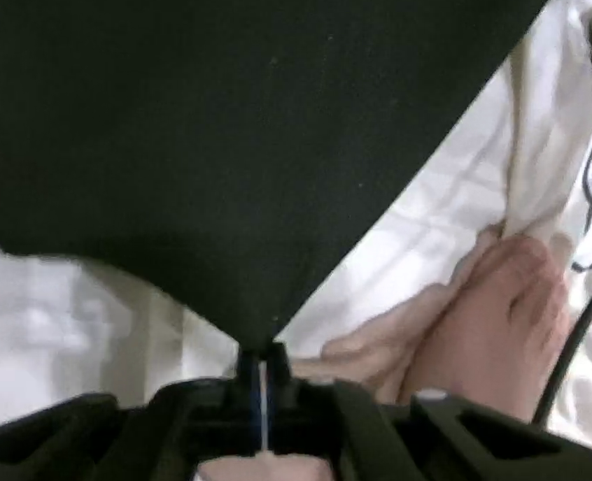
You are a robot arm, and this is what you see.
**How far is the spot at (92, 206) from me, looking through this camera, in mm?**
It's roughly 171 millimetres from the lens.

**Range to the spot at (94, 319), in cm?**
Approximately 18.7 centimetres.

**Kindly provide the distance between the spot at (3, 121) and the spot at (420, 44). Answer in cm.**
Estimated: 16.1 centimetres.

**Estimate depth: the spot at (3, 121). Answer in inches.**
Approximately 6.3 inches.

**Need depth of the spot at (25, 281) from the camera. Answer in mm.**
180 millimetres or so.

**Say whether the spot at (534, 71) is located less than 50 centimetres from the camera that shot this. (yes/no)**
Yes

